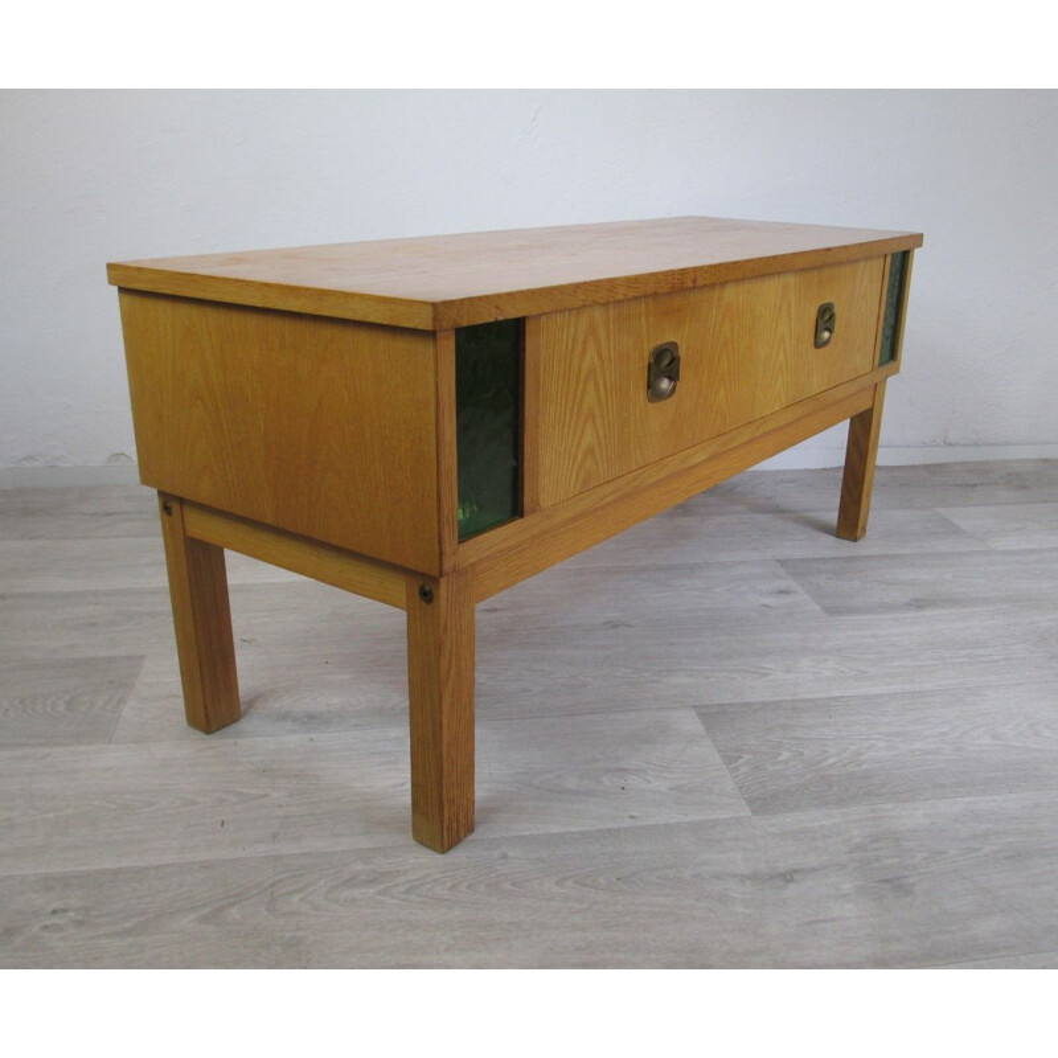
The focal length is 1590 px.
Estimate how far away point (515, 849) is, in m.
1.638
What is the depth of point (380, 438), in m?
1.481
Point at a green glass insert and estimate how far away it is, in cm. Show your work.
Location: (487, 422)
Edges: (482, 530), (489, 324)
Size in the image = √((489 − 482)² + (530 − 324)²) = 206 px
Real size ≈ 19.6 cm
Depth = focal length × real size / size in the image = 1590 × 19.6 / 206 = 151.3 cm
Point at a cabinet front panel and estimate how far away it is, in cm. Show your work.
Location: (714, 368)
Edges: (534, 431), (881, 296)
Size in the image = √((881 − 534)² + (431 − 296)²) = 372 px
Real size ≈ 41.3 cm
Depth = focal length × real size / size in the image = 1590 × 41.3 / 372 = 176.5 cm
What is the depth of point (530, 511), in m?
1.582
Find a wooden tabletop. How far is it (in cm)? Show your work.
Location: (504, 270)
Edges: (114, 283), (921, 244)
Size in the image = √((921 − 114)² + (283 − 244)²) = 808 px
Real size ≈ 84.1 cm
Depth = focal length × real size / size in the image = 1590 × 84.1 / 808 = 165.5 cm
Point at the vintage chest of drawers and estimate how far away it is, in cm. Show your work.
Location: (479, 415)
Edges: (162, 501), (902, 310)
Size in the image = √((902 − 162)² + (501 − 310)²) = 764 px
Real size ≈ 77.4 cm
Depth = focal length × real size / size in the image = 1590 × 77.4 / 764 = 161.1 cm
